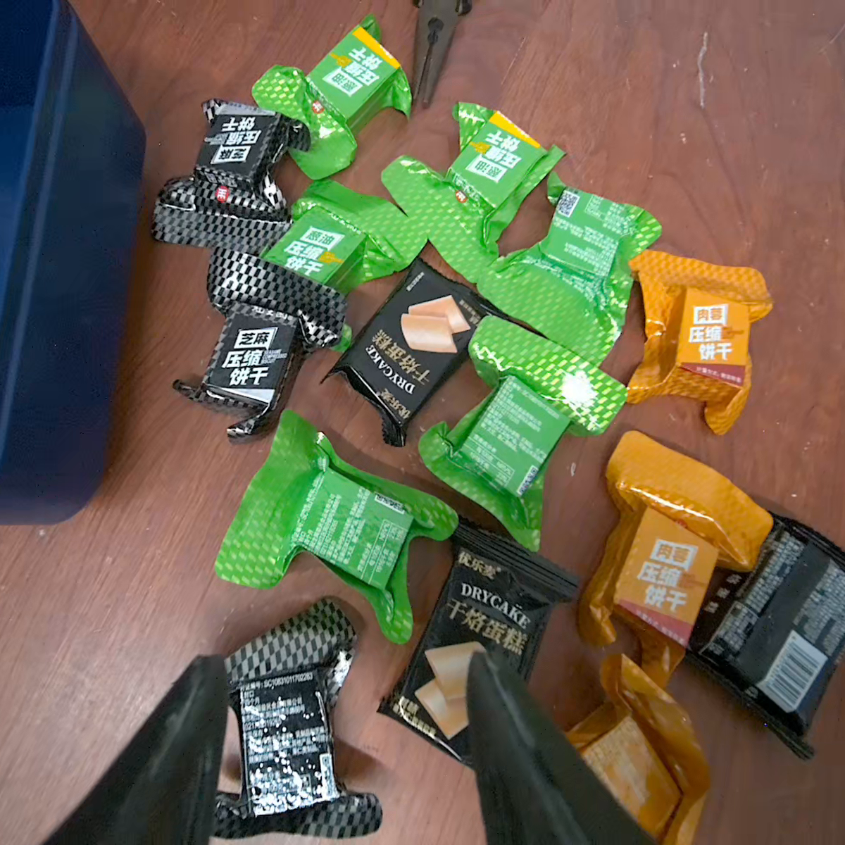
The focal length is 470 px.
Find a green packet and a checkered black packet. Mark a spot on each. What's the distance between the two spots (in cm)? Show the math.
Green packet: at (324, 508), depth: about 19.1 cm
Checkered black packet: at (286, 673), depth: about 18.1 cm
Gap across the image: about 5.8 cm
Depth gap = 19.1 - 18.1 = 1.0 cm
Total distance = sqrt(gap across the image^2 + depth gap^2) = sqrt(5.8^2 + 1.0^2) = 5.9 cm
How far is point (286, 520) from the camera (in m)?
0.19
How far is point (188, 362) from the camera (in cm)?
22.4
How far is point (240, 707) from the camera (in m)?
0.18
